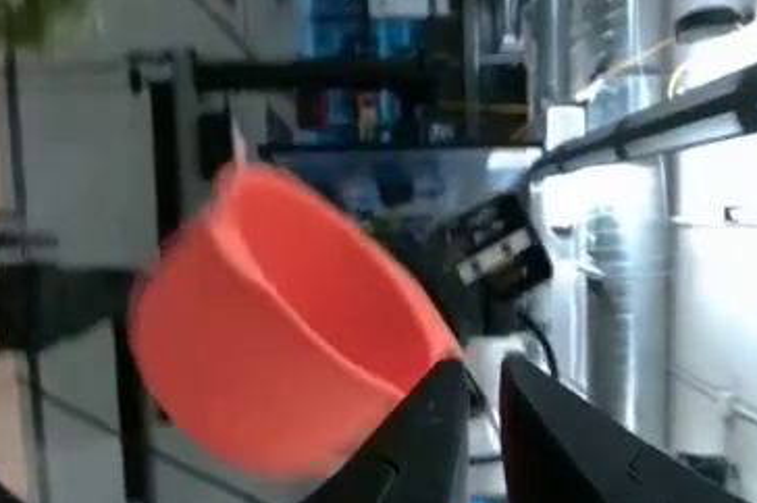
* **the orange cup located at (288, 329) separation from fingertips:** 0.065 m
